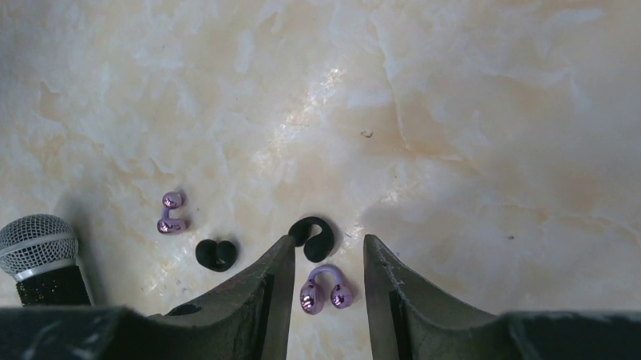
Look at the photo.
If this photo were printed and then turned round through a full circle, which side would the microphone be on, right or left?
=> left
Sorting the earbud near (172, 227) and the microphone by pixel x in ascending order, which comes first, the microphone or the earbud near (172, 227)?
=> the microphone
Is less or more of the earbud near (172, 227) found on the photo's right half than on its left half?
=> less
